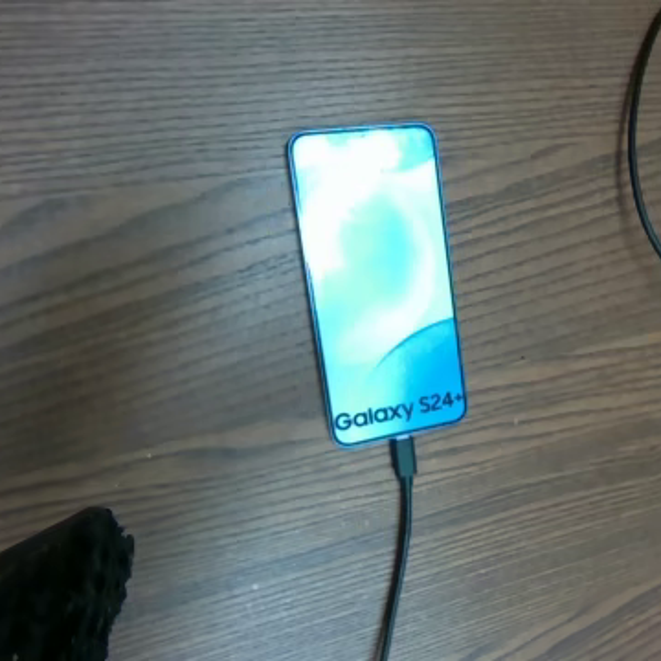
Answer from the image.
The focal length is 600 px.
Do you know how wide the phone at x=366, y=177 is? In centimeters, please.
I'd estimate 7.5 centimeters.
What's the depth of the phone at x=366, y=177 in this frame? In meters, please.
The camera is 0.297 meters from the phone at x=366, y=177.
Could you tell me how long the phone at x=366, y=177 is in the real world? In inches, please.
Looks like 6.2 inches.
